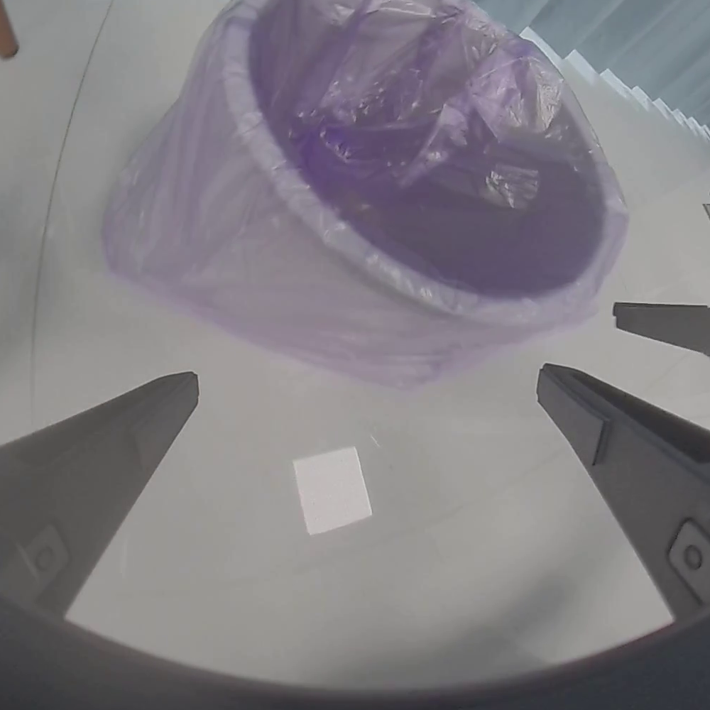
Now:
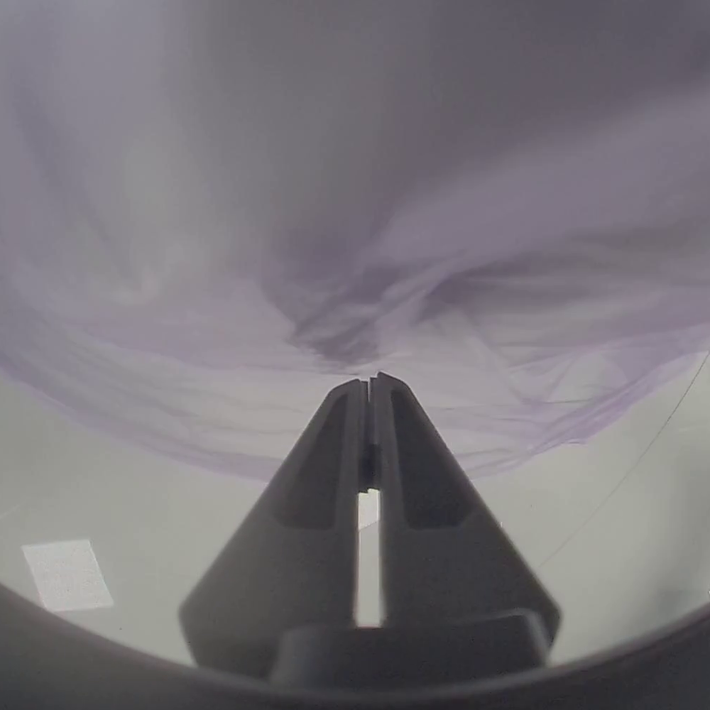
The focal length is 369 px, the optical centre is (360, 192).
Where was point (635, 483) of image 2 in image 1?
[529, 480]
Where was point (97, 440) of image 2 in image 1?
[149, 355]
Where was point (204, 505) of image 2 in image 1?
[211, 407]
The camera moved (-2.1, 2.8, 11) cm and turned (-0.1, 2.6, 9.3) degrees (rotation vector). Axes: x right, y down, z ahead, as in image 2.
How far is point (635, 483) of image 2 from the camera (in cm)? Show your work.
In image 1: (529, 480)
Lens distortion: too large to triangulate
Depth: about 22.5 cm
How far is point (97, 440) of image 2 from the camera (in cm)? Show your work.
In image 1: (149, 355)
Lens distortion: too large to triangulate
Depth: about 14.8 cm
